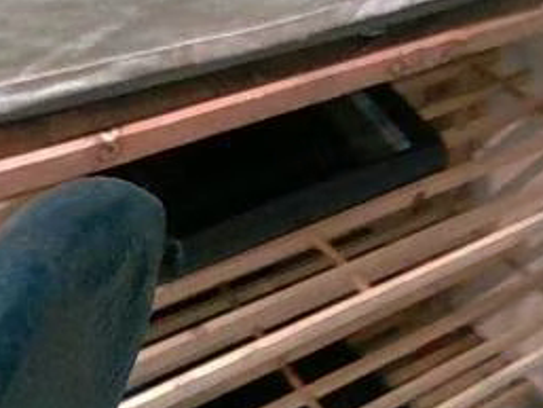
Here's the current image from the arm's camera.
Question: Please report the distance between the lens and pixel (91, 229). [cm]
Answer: 8.7cm.

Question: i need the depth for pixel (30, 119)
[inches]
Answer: 15.4in.

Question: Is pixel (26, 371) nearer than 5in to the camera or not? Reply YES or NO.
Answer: YES.

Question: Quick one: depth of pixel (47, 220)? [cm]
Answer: 8.6cm.

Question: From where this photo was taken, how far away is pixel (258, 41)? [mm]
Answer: 405mm.

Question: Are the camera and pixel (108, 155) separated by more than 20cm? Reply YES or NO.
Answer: YES.

